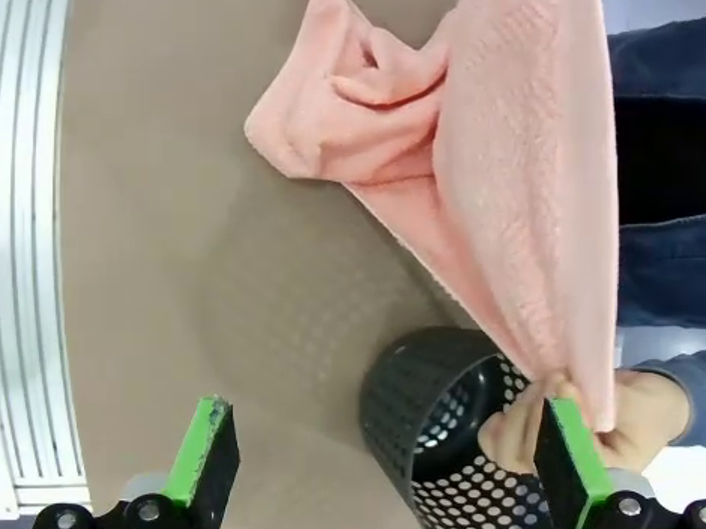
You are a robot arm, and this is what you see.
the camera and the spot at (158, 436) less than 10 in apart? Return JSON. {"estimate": false}
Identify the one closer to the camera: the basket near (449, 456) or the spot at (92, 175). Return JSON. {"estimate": "spot at (92, 175)"}
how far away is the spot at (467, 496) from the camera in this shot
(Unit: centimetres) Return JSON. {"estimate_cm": 61.9}
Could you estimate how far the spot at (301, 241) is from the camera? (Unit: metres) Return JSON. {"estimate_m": 0.605}
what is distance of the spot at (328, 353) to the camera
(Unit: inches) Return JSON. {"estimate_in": 24.6}
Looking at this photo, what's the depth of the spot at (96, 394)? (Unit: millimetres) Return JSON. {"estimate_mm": 535}
